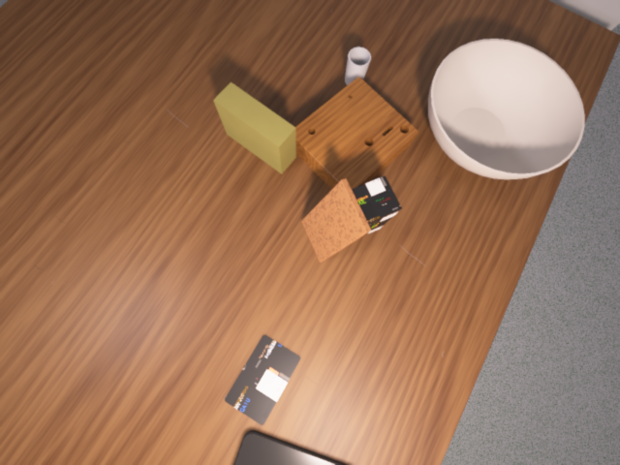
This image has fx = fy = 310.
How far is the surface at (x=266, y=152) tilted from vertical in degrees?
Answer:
0
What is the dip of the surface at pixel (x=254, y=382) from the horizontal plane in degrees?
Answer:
0
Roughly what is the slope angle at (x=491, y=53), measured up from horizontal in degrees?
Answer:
71
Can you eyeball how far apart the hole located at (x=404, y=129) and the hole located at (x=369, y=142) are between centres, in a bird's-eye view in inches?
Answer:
2.1
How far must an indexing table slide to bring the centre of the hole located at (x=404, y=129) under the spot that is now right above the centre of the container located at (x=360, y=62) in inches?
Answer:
4.7
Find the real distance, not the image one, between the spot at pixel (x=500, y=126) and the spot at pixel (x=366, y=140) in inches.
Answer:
8.4
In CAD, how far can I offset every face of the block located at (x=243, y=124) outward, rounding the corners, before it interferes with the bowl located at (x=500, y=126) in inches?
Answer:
6.8
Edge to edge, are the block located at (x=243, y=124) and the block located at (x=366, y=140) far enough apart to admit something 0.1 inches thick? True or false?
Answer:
true
